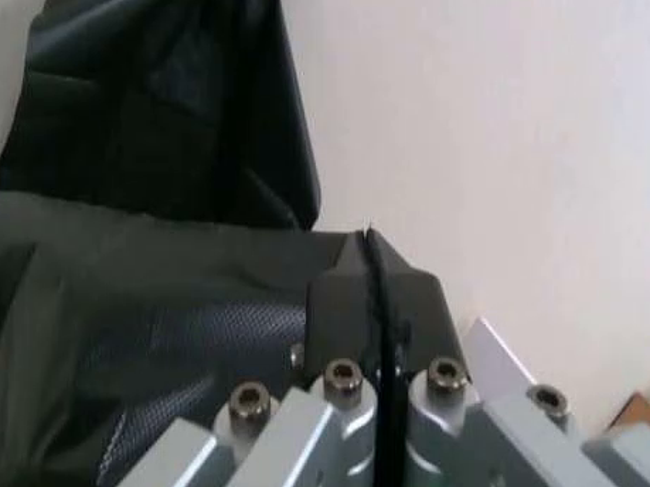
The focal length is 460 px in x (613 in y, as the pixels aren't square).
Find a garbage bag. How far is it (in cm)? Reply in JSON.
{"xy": [159, 108], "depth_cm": 38.8}
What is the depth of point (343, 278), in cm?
12.4
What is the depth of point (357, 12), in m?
0.48
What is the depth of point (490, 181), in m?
0.70
